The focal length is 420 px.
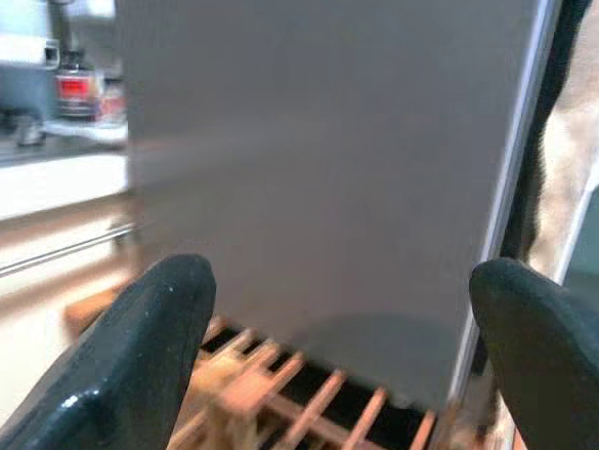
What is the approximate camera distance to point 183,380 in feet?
0.268

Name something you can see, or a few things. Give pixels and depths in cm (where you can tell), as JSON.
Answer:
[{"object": "red-labelled bottle", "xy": [76, 85]}, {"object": "white table", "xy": [42, 178], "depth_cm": 44.1}]

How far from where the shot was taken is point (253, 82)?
1.138 feet

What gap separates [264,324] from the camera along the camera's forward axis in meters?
0.426

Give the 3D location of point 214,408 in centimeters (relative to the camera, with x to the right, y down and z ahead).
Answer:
(-7.5, 16.2, 36.8)

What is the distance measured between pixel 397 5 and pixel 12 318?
1.595ft

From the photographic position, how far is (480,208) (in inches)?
11.02

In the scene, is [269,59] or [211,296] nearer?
[211,296]

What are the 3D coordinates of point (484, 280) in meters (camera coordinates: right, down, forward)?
(0.043, 0.013, 0.095)

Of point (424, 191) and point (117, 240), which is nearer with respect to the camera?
point (424, 191)

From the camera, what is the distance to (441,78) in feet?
0.884

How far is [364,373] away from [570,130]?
0.257 metres

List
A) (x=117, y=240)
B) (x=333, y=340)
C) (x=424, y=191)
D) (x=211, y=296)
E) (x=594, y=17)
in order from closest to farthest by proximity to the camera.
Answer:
(x=211, y=296) → (x=594, y=17) → (x=424, y=191) → (x=333, y=340) → (x=117, y=240)

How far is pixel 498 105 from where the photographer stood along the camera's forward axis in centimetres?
25.7

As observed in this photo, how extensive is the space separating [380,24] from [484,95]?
8.5 cm

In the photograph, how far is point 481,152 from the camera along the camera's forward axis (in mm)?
270

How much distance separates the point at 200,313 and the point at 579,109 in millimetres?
257

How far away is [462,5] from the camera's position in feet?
0.826
